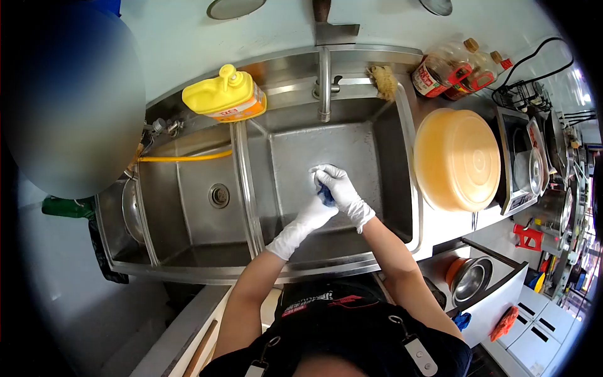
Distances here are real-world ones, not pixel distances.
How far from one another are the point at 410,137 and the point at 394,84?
0.164m

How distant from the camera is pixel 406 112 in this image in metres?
0.484

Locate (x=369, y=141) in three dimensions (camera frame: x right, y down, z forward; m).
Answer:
(0.236, -0.238, 0.765)

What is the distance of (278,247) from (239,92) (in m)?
0.323

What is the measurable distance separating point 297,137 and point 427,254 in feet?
2.175

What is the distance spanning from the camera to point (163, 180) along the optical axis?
68.4 centimetres

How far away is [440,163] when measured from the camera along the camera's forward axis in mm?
401

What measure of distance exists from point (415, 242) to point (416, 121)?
387 millimetres

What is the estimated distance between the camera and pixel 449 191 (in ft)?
1.367

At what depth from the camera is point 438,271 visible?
4.049 ft

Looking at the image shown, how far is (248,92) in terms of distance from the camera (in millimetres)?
331

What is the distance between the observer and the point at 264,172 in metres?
0.716

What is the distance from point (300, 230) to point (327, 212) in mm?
79

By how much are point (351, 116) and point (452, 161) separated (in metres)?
0.442

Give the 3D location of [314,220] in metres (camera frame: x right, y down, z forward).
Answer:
(0.002, 0.046, 0.415)

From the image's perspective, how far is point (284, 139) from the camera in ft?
2.508

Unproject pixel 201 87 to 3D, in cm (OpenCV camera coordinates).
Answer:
(-22.1, -21.9, 28.7)

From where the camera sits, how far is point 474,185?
40.7 cm
